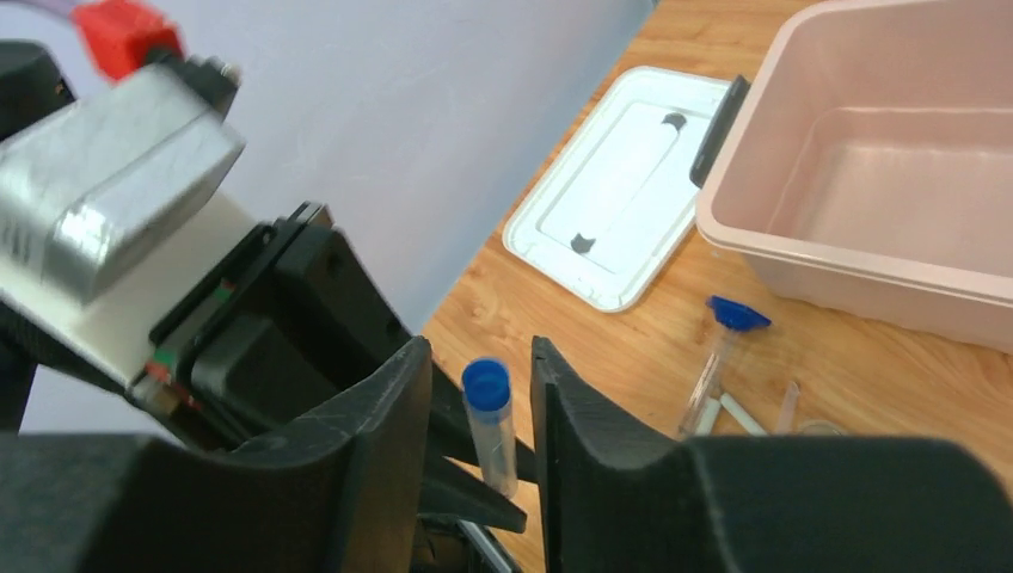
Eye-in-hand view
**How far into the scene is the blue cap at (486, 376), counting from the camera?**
about 13.6 centimeters

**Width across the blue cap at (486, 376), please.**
about 1.2 centimeters

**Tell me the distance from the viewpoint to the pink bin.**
about 45.3 centimeters

